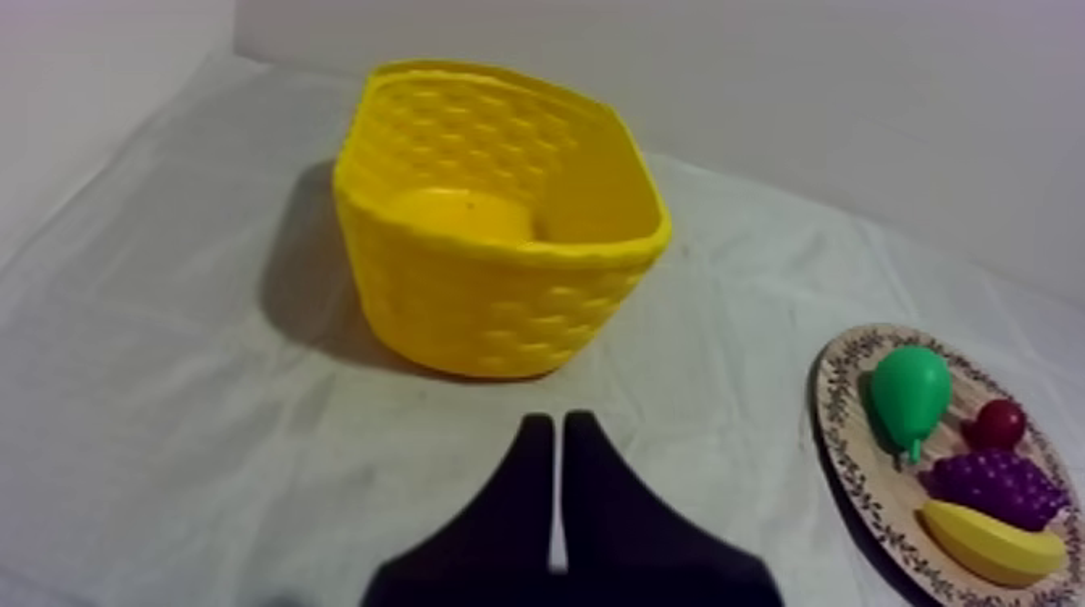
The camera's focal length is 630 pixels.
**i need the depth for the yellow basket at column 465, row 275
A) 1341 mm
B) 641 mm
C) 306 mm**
C

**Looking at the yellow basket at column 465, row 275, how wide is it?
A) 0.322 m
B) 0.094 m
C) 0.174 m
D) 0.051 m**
C

